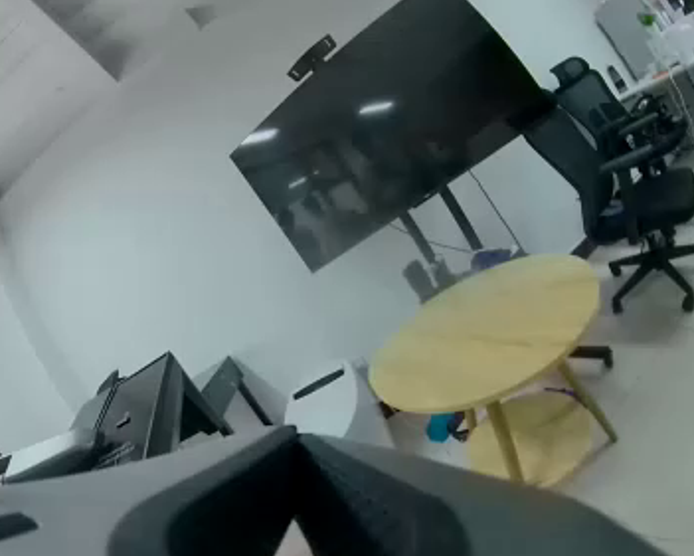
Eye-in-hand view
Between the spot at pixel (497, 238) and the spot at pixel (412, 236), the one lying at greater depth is the spot at pixel (497, 238).
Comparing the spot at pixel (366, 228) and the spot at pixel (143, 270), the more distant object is the spot at pixel (143, 270).
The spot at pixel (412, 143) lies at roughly 1.09 meters from the camera.
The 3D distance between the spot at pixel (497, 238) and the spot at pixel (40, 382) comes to 3.07 meters.
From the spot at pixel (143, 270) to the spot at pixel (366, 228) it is 1.25 meters.
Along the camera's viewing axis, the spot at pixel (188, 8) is 1.34 meters out.
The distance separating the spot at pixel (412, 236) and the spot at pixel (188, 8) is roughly 1.97 meters.
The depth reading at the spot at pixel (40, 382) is 1.28 meters.
